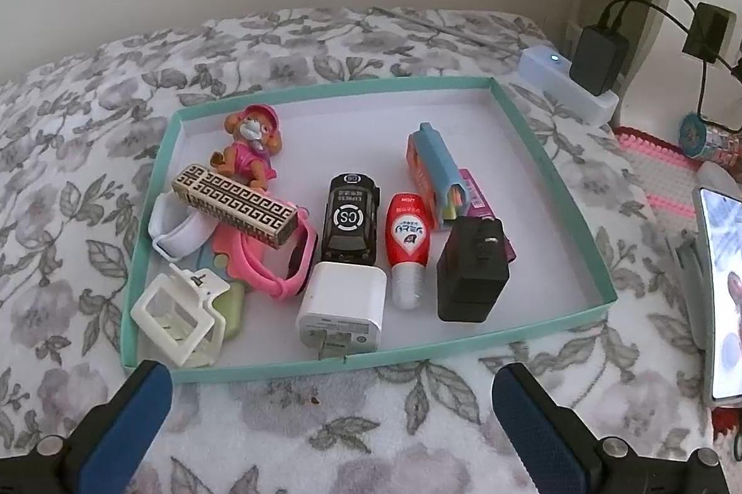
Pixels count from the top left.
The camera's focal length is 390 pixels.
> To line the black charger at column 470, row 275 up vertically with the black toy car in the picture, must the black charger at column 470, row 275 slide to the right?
No
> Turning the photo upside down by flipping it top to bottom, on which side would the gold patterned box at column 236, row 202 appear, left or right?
Left
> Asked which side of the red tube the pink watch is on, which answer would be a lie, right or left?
Right
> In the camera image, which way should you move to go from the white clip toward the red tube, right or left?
Right
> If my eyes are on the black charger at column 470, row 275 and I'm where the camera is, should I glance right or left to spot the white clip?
Left
